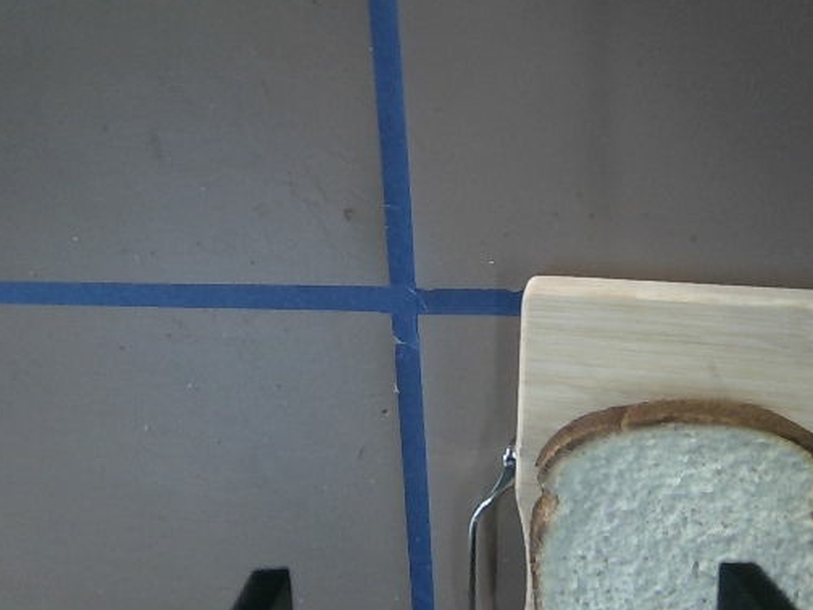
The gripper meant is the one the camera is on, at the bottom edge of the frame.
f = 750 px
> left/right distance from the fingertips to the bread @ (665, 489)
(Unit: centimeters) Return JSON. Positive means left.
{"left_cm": -5.9}
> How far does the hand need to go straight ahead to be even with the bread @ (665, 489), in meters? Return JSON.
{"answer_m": 0.081}
